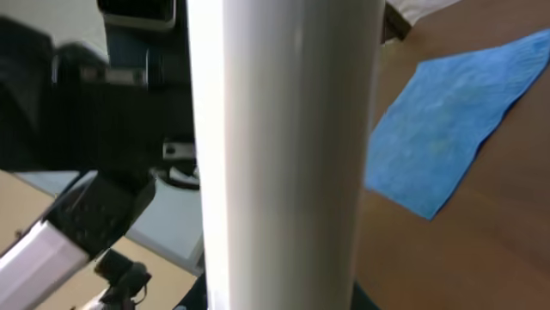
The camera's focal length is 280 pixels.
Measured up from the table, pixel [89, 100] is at 37.7 cm.
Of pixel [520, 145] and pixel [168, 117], pixel [520, 145] is lower.
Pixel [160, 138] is 33.2 cm above the table.
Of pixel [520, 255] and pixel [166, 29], pixel [166, 29] is higher.
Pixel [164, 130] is 33.3 cm above the table.
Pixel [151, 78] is 35.5 cm above the table.
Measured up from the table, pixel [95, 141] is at 36.2 cm.
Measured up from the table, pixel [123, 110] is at 35.9 cm.
